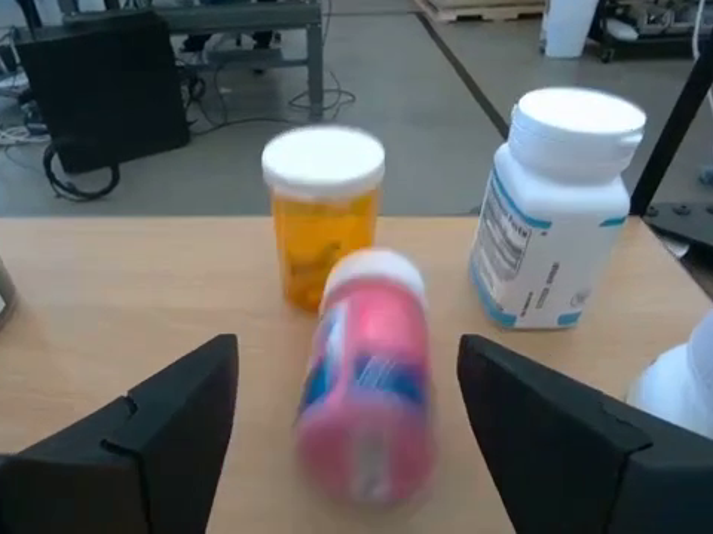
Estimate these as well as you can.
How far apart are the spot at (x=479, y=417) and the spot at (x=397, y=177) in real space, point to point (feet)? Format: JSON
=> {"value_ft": 6.8}
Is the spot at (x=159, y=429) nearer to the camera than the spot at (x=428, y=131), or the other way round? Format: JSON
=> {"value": "spot at (x=159, y=429)"}
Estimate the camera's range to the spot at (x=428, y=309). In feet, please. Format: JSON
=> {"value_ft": 0.7}
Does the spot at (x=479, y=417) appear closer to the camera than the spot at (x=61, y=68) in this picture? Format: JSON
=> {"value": true}
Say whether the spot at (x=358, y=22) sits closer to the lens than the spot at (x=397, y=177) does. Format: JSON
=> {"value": false}
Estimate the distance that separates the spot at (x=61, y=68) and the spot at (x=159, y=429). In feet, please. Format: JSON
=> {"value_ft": 6.9}
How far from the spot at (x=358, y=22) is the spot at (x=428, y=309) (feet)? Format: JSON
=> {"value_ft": 14.7}
